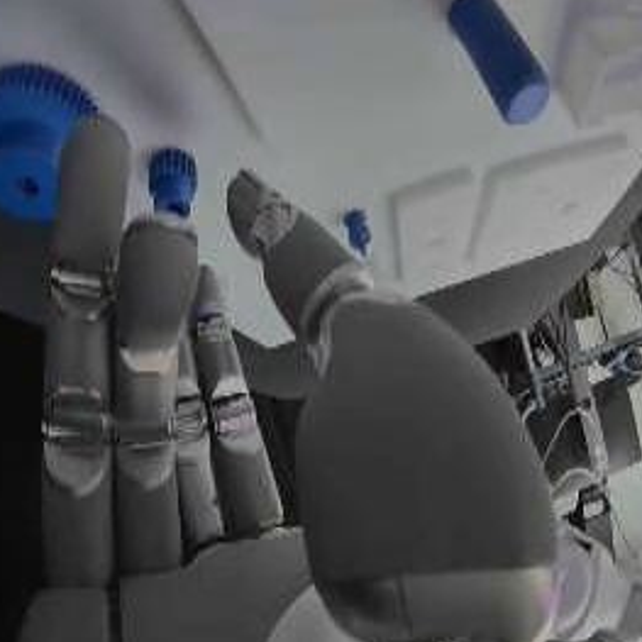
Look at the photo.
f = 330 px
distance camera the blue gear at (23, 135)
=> ~7.4 centimetres
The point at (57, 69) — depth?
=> ~7.6 centimetres
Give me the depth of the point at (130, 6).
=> ~7.2 centimetres
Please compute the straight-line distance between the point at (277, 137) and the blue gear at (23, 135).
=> ~9.7 centimetres
